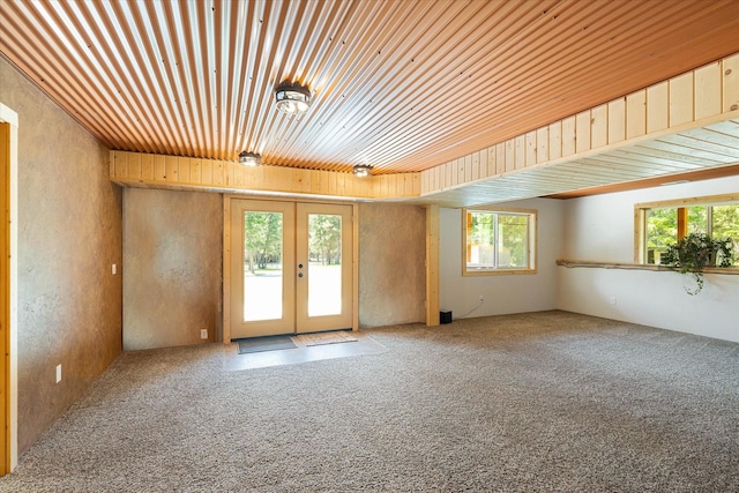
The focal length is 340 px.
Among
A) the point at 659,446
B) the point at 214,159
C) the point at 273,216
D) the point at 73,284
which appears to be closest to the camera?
the point at 659,446

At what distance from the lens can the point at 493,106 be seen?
2639 mm

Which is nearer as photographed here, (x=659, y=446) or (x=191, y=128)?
(x=659, y=446)

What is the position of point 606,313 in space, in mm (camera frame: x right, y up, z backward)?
(4532, -1279, -6465)

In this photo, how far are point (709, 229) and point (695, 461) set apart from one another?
15.5ft

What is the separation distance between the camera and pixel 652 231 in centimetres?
599

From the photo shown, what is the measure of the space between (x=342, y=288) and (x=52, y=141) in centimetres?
381

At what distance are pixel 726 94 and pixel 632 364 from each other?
317 cm

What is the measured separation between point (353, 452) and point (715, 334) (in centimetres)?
595

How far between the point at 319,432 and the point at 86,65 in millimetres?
2830

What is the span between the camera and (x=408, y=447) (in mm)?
2283

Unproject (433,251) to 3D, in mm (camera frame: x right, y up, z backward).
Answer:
(1100, -79, -5809)

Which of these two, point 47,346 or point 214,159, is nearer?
point 47,346

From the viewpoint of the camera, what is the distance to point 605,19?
1.59 meters

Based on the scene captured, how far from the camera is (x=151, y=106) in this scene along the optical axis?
269 centimetres

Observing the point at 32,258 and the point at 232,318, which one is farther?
the point at 232,318

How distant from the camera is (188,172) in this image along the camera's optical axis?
415cm

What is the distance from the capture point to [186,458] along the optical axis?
2156 mm

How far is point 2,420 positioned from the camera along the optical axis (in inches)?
79.3

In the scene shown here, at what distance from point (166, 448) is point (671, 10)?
3718 mm

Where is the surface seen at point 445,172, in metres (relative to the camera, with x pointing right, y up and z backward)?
(0.98, 0.96, -4.39)

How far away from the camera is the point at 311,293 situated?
5316 millimetres

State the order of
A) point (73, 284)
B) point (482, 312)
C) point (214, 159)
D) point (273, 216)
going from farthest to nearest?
1. point (482, 312)
2. point (273, 216)
3. point (214, 159)
4. point (73, 284)
